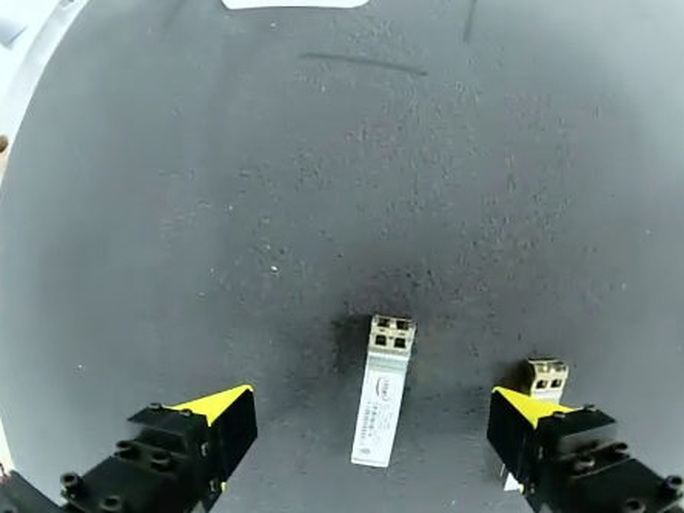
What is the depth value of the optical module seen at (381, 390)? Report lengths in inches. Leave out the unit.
4.0
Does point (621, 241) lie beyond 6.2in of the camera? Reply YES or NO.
NO.
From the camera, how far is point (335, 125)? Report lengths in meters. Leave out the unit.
0.118
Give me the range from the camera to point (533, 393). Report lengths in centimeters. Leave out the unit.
9.1
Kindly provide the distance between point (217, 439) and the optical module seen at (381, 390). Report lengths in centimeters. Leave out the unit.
5.5
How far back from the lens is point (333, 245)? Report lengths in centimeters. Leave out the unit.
11.6
